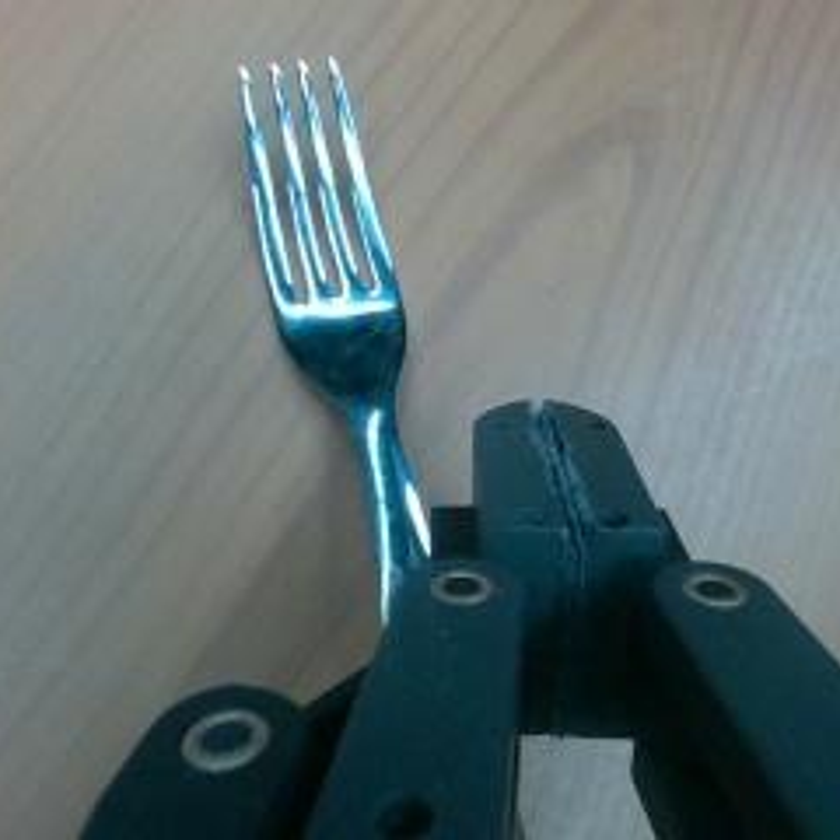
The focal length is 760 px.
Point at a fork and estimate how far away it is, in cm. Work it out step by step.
Position in the image: (334, 306)
Edge pixels: (289, 350), (405, 323)
Span in the image = sqrt((405 - 289)**2 + (350 - 323)**2) = 119 px
Physical span ~ 2.2 cm
Depth = focal length * physical span / span in the image = 760 * 2.2 / 119 = 14.1 cm
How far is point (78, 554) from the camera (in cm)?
12.8
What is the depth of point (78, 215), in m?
0.142
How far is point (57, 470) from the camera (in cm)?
13.1
